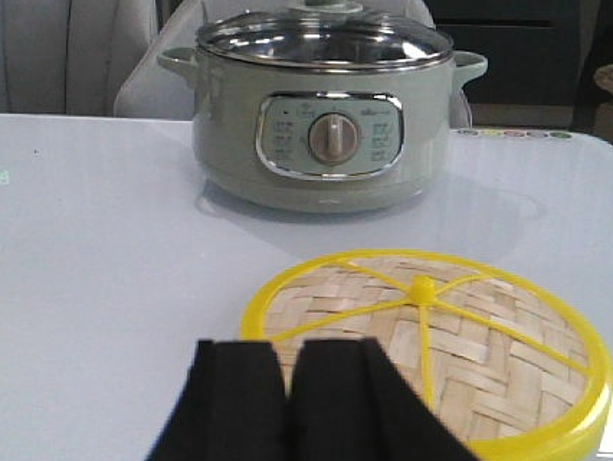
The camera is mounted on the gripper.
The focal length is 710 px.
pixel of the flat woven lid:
(429,347)
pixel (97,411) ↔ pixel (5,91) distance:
1269 mm.
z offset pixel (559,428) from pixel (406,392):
265 mm.
